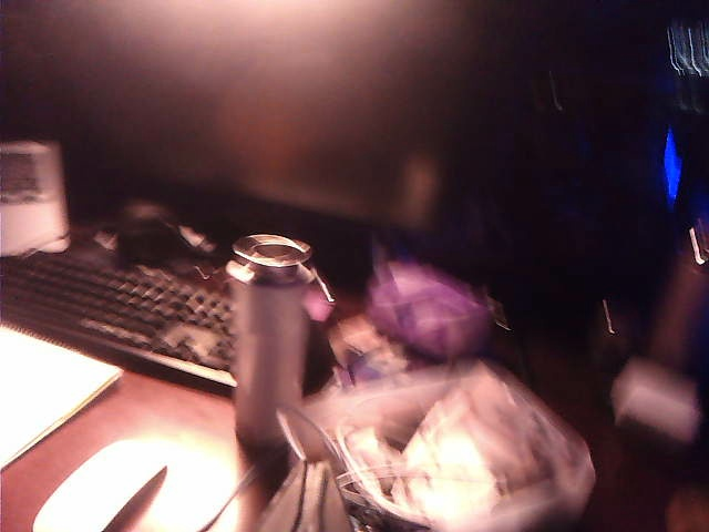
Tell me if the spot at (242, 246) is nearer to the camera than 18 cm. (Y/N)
N.

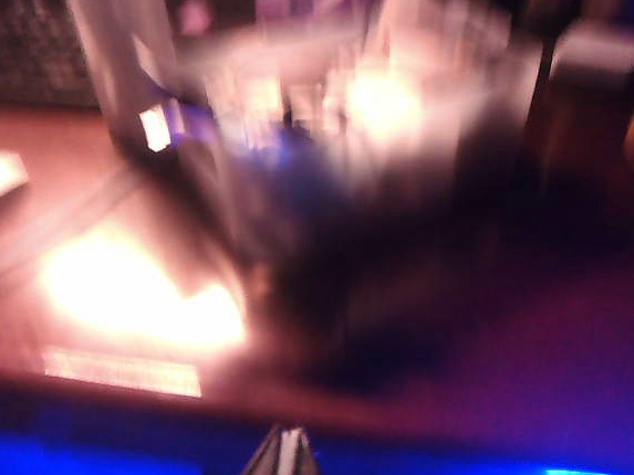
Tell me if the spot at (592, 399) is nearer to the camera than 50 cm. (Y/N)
Y.

